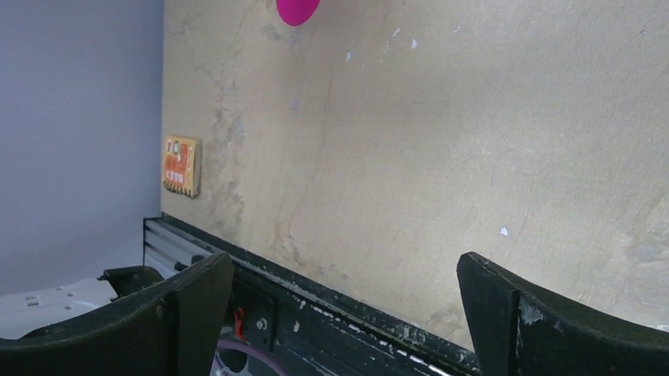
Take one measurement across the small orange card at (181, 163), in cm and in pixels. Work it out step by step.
Real size ≈ 8.4 cm
Edge pixels: (180, 193), (182, 137)
Size in the image = sqrt((182 - 180)^2 + (193 - 137)^2) = 56 px
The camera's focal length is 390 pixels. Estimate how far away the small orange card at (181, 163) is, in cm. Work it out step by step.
Distance = focal length * real size / size in the image = 390 * 8.4 / 56 = 58.5 cm
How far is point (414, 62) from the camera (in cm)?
31.2
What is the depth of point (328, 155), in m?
0.385
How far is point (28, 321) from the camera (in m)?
0.333
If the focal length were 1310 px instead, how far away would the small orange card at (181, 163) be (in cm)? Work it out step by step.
Distance = focal length * real size / size in the image = 1310 * 8.4 / 56 = 196.5 cm
